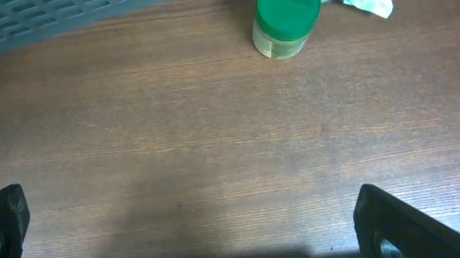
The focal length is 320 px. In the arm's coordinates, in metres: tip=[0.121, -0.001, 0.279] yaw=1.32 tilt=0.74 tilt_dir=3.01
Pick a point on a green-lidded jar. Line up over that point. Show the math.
Green-lidded jar: at (288, 3)
Where the gripper would land: (220, 188)
Gap right in the image: about 0.079 m
Gap up in the image: about 0.187 m
Image right, in the arm's axes = (cos(yaw), sin(yaw)) = (cos(1.32), sin(1.32)) = (0.248, 0.969)
Image up, in the arm's axes = (-sin(yaw), cos(yaw)) = (-0.969, 0.248)
Move = gap right * image right + gap up * image up = 0.079 * (0.248, 0.969) + 0.187 * (-0.969, 0.248) = (-0.162, 0.123) m
Goal = tip + move = (0.121, -0.001) + (-0.162, 0.123) = (-0.041, 0.122) m
Distance to move = sqrt((-0.162)^2 + 0.123^2) = 0.203 m
Lined up to begin with (within 0.02 m)? 0.203 >= 0.02, so no
